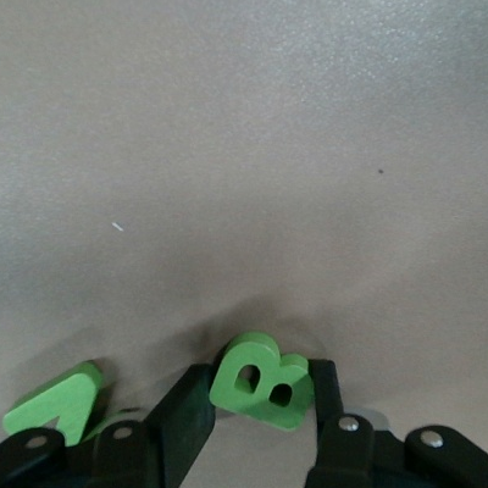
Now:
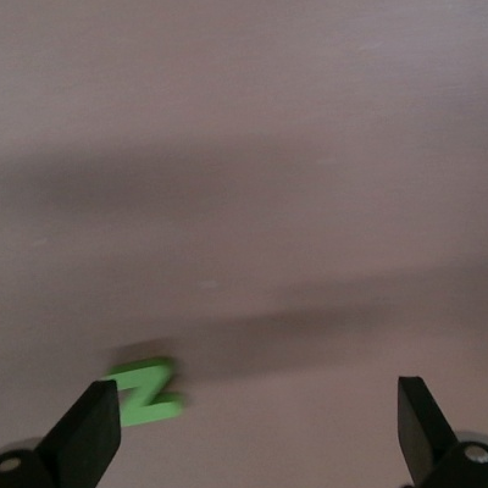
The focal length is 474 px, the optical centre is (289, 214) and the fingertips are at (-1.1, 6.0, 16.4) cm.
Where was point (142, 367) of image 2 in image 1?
[64, 379]
